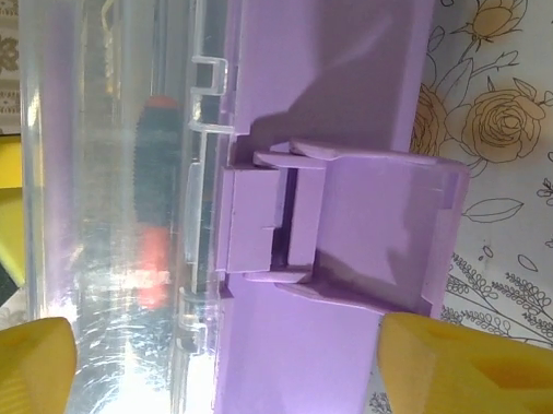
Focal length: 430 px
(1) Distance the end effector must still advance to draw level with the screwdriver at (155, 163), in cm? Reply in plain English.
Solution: Depth-wise, along the approach, the screwdriver at (155, 163) lies in front of the fingers by 3.9 cm.
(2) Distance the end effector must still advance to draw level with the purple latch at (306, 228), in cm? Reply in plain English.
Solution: Depth-wise, along the approach, the purple latch at (306, 228) lies in front of the fingers by 3.6 cm.
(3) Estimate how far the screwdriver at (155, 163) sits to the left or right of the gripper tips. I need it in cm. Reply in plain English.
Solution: Centering the tool tip on the screwdriver at (155, 163) calls for a sideways translation of 1.9 cm to the left.
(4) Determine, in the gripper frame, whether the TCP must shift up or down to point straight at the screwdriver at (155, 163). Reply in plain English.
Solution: In the gripper frame, the vertical direction toward the screwdriver at (155, 163) is up.
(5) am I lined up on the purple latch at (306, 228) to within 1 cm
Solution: No
